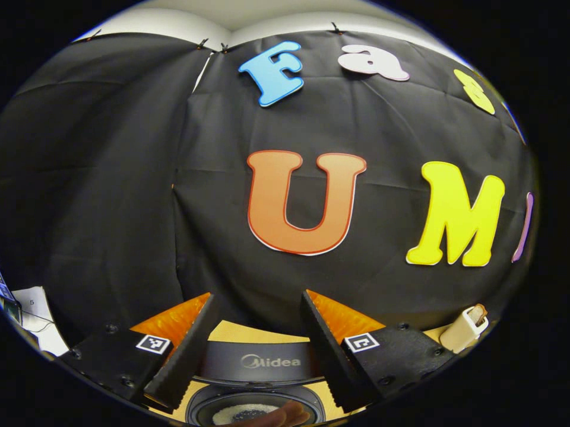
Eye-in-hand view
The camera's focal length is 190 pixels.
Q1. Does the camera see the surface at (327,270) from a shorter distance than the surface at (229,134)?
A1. Yes.

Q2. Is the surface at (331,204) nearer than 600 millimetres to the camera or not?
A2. Yes.

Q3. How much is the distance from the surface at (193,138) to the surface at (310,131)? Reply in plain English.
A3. Straight-line distance, the surface at (193,138) to the surface at (310,131): 378 millimetres.

